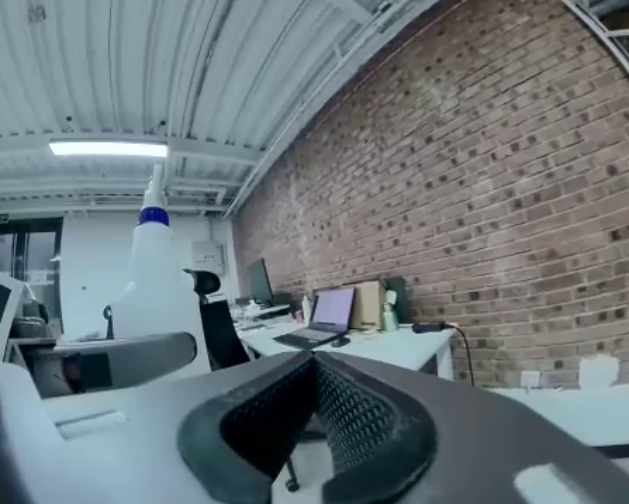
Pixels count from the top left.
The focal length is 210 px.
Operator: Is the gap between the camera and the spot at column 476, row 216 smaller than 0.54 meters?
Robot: no
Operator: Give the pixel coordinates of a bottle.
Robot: column 156, row 279
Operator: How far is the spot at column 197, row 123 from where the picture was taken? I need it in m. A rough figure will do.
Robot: about 1.8 meters
